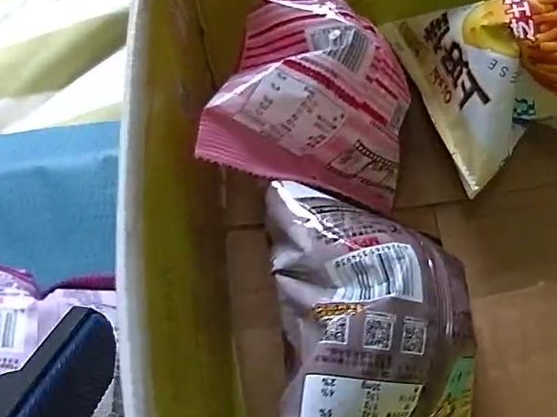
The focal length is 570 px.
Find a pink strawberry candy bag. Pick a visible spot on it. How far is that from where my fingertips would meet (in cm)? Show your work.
Where the fingertips would meet: pixel (353, 305), depth ≈ 13.1 cm
Pink strawberry candy bag: pixel (317, 100), depth ≈ 23.5 cm
Forward = object depth - fingertip depth = 23.5 - 13.1 = 10.4 cm
Right of the fingertips ≈ -1.5 cm
Down from the fingertips ≈ -5.9 cm
Straight-line distance = sqrt(forward^2 + right^2 + down^2) = sqrt(10.4^2 + (-1.5)^2 + (-5.9)^2) = 12.1 cm
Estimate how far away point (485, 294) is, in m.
0.291
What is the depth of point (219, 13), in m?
0.283
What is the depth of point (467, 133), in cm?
27.6
